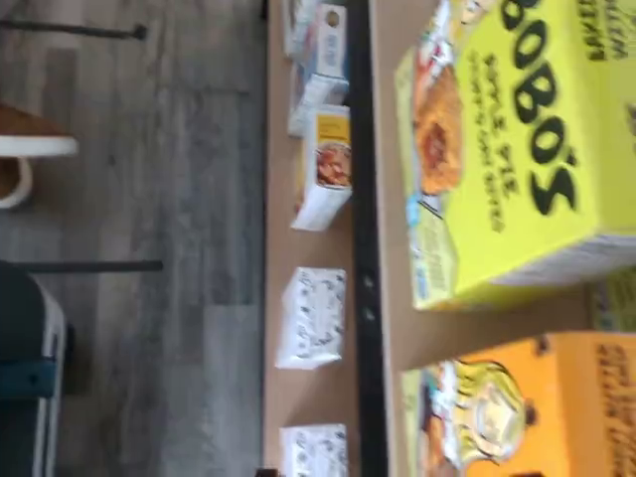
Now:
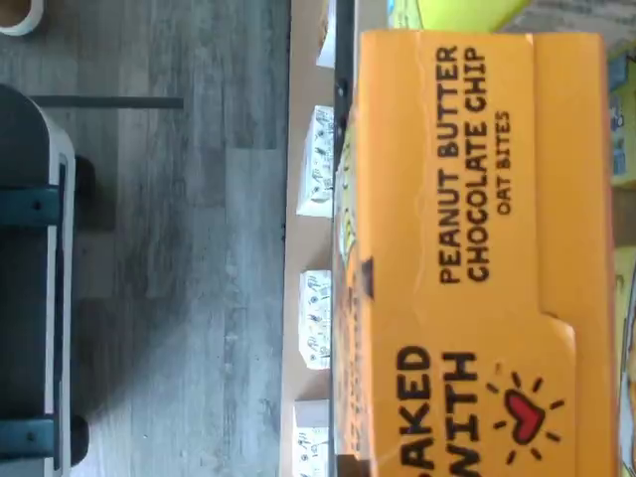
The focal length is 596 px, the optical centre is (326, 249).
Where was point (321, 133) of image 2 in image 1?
[304, 292]
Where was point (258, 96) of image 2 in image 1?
[235, 256]
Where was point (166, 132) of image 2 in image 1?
[146, 293]
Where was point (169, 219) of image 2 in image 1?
[146, 378]
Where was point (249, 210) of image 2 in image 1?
[227, 365]
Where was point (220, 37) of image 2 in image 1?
[199, 204]
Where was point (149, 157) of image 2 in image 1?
[128, 318]
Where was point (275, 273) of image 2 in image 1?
[253, 430]
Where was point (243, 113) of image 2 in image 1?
[221, 272]
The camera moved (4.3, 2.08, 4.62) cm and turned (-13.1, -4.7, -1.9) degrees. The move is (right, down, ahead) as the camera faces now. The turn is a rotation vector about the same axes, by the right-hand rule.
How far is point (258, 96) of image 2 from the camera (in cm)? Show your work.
Same point in image 1: (235, 256)
Lens distortion: small
Without the rotation = (235, 256) rotated by (13.1, 4.7, 1.9) degrees = (285, 116)
Shift in x = 285 − 258 = 27 px
Pixels from centre = 285 − 326 = -41 px
Depth = (focal length × move right − pixels from centre × move ahead) / shift = (596 × 4.3 − (-41) × 4.62) / 27 = (2562.8 − (-189.42)) / 27 = 2752.22 / 27 = 101.9 cm
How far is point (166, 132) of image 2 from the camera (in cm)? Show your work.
Same point in image 1: (146, 293)
Lens distortion: small
Without the rotation = (146, 293) rotated by (13.1, 4.7, 1.9) degrees = (198, 151)
Shift in x = 198 − 166 = 32 px
Pixels from centre = 198 − 326 = -128 px
Depth = (focal length × move right − pixels from centre × move ahead) / shift = (596 × 4.3 − (-128) × 4.62) / 32 = (2562.8 − (-591.36)) / 32 = 3154.16 / 32 = 98.6 cm
